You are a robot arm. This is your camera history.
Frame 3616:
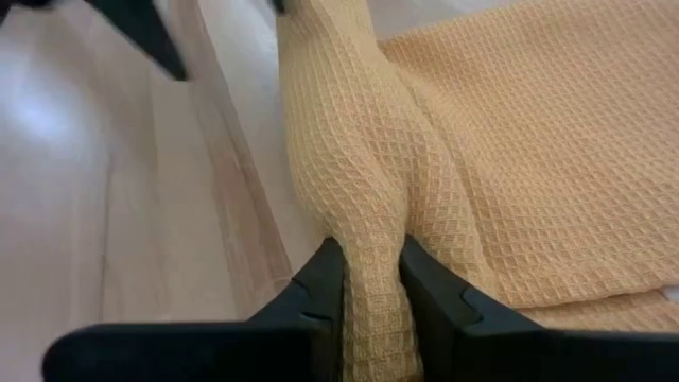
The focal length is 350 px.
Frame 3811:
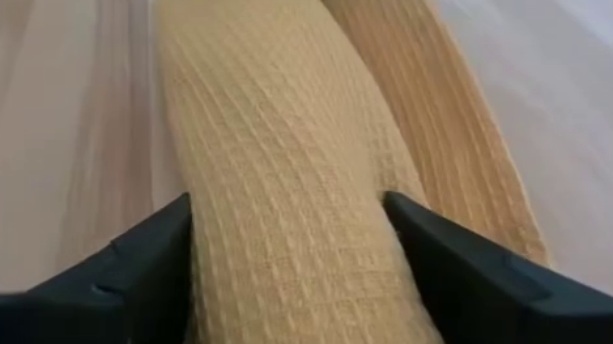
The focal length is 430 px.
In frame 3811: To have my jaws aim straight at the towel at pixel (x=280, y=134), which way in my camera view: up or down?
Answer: up
